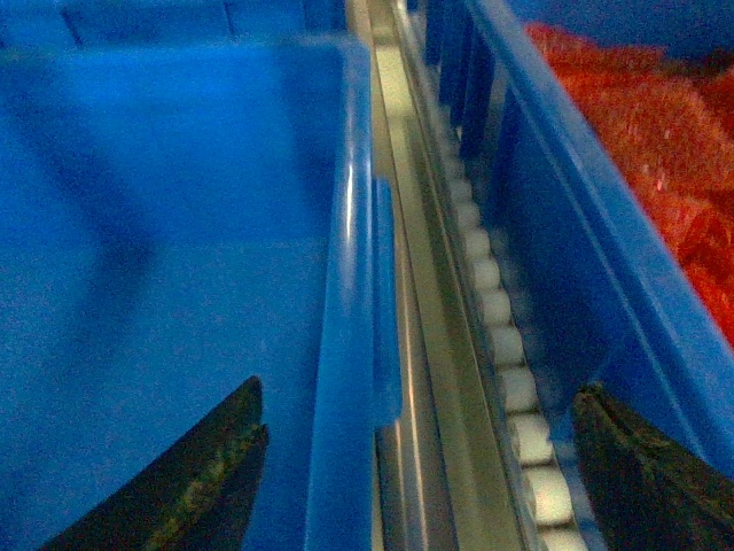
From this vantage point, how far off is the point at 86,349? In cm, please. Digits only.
33.0
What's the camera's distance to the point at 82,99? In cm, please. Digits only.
28.0
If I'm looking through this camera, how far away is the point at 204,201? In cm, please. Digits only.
34.4
